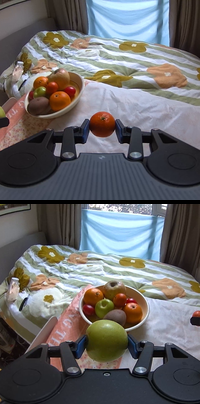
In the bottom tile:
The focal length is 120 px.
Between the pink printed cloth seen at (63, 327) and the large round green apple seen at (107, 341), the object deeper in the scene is the pink printed cloth.
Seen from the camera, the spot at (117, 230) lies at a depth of 130.1 cm.
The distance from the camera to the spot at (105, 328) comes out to 12.0 cm.
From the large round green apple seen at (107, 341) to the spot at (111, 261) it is 107.3 cm.
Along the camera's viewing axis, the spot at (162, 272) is 94.8 cm out.
